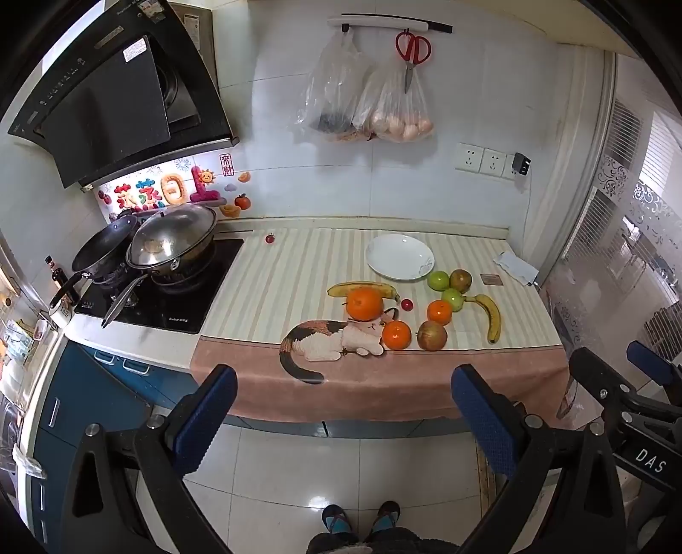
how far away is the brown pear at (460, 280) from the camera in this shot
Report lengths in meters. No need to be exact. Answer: 0.66 m
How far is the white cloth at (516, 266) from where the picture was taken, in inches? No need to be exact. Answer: 30 in
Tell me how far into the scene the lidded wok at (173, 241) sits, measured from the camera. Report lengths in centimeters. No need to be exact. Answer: 60 cm
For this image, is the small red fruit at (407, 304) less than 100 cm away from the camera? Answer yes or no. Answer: yes
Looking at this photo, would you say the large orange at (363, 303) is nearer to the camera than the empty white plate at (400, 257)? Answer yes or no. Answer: yes
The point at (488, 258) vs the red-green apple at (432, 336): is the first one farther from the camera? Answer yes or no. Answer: yes
